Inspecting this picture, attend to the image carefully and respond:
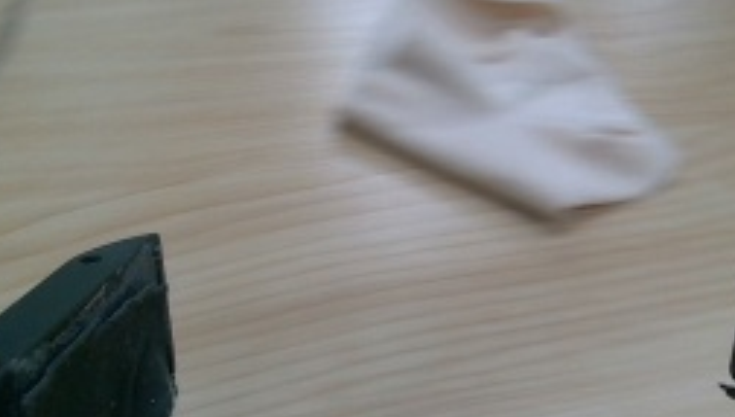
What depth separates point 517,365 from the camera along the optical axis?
154 millimetres

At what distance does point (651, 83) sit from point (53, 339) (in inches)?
9.40

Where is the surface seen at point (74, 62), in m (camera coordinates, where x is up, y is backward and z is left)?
(0.055, -0.250, 0.112)

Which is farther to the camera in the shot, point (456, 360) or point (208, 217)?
point (208, 217)

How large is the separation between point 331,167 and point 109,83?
0.10 meters

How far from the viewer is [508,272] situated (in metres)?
0.18

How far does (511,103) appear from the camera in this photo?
214 millimetres

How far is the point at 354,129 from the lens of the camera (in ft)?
0.73

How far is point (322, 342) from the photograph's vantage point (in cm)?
15.9

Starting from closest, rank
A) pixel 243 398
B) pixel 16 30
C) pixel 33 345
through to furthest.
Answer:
pixel 33 345, pixel 243 398, pixel 16 30

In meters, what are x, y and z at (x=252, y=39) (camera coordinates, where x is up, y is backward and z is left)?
(0.069, -0.266, 0.047)

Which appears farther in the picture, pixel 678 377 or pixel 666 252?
pixel 666 252

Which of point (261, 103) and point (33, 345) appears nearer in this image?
point (33, 345)

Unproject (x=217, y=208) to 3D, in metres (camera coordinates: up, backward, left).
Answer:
(0.000, -0.193, 0.045)

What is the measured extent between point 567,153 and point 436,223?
5.0 cm

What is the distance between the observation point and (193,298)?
16.8 cm

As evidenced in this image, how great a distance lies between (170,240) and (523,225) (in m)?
0.10

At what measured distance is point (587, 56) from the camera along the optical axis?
244mm

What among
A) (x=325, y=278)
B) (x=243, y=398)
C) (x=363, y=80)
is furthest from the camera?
(x=363, y=80)

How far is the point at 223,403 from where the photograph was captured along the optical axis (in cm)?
14.6

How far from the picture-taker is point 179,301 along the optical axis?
0.17m

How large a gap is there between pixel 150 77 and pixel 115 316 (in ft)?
0.61

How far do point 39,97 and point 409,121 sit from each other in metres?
0.13
